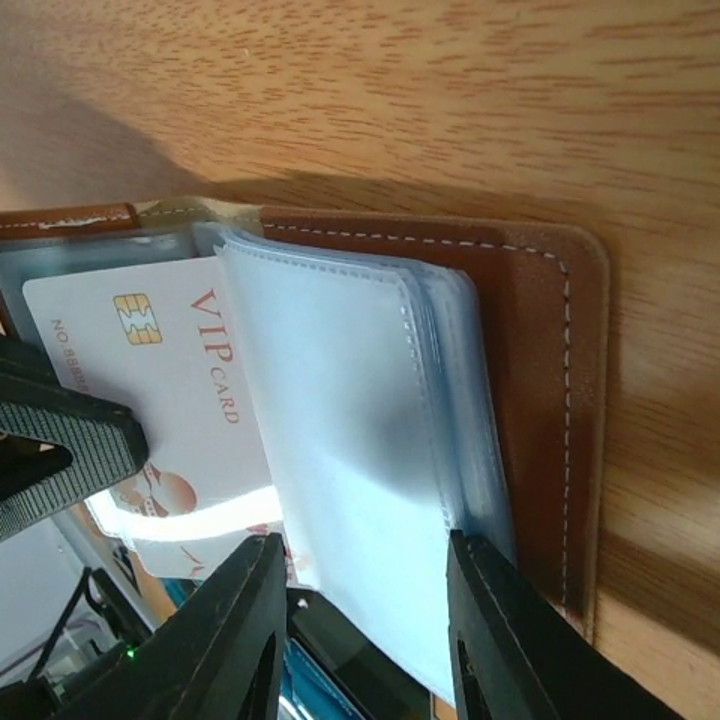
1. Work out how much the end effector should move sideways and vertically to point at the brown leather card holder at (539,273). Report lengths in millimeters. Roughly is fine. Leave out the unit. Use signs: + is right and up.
[+21, +50]
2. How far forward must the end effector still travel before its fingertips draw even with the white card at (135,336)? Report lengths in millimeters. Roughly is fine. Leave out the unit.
42
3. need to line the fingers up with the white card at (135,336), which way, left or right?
left
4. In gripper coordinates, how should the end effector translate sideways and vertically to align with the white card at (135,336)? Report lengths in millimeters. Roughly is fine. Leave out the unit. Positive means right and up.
[-49, +21]
